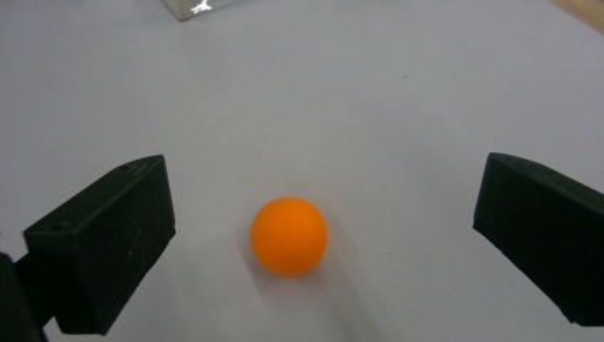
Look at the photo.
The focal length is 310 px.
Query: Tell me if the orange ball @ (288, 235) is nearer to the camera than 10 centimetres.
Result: no
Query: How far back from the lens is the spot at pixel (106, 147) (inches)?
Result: about 8 inches
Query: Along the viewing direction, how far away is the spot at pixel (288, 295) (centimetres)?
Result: about 17 centimetres
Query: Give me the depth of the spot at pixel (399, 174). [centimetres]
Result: about 20 centimetres
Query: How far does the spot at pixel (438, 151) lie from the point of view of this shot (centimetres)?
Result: about 21 centimetres
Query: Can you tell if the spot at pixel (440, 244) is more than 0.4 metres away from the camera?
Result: no
